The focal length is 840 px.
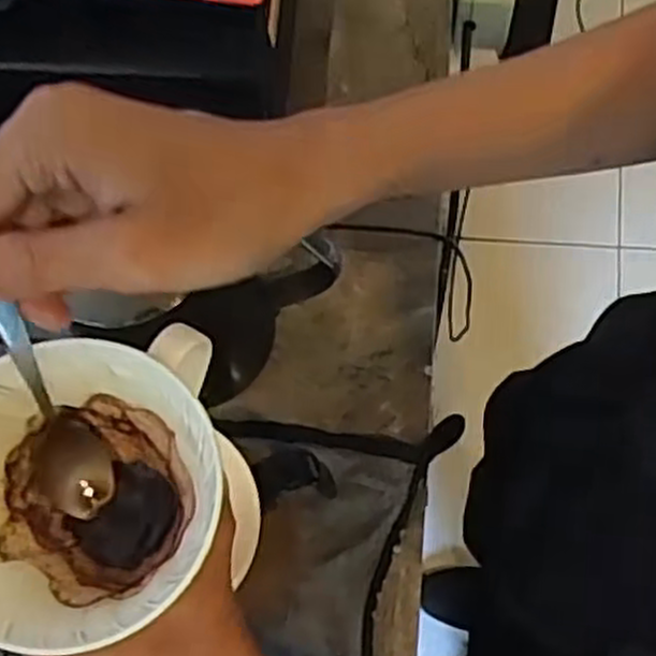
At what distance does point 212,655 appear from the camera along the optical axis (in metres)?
0.313

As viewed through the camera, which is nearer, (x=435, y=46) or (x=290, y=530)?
(x=290, y=530)

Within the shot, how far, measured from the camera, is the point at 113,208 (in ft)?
0.908

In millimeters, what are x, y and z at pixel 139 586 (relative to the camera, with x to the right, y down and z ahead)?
(-72, 100, 322)

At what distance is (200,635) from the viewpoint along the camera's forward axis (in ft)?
1.037

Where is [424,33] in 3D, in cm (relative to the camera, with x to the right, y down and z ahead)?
(6.7, -19.6, 59.1)

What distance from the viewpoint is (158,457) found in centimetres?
35.9

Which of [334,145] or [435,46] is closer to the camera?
[334,145]

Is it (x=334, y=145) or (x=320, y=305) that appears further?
(x=320, y=305)

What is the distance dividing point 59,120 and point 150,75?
227 millimetres

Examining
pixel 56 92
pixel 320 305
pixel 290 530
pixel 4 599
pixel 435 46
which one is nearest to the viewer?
pixel 56 92

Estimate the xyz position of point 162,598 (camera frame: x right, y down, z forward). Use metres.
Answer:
(-0.058, 0.097, 0.295)

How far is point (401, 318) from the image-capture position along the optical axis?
0.515 m

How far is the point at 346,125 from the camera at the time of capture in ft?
0.989

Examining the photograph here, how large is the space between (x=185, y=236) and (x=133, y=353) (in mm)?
66

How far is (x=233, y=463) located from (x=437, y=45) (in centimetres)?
34.2

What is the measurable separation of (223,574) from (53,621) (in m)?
0.065

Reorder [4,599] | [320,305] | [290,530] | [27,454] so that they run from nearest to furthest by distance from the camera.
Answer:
[4,599] < [27,454] < [290,530] < [320,305]

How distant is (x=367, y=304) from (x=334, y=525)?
137 mm

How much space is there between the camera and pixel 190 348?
0.334 meters

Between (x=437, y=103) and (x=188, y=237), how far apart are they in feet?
0.349

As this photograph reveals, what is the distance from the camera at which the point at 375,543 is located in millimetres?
464

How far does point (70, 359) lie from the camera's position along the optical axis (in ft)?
1.084
